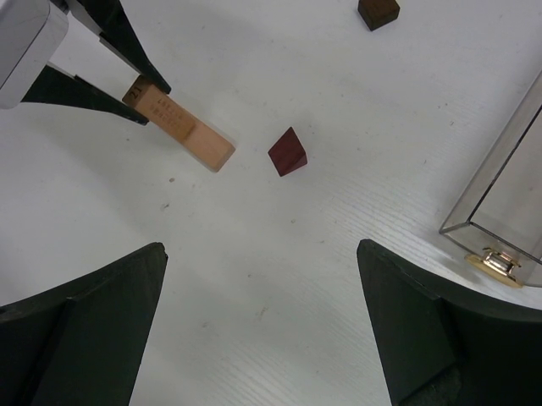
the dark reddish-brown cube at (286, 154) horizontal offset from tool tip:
right 1.9 centimetres
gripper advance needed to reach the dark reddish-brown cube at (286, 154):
15.1 centimetres
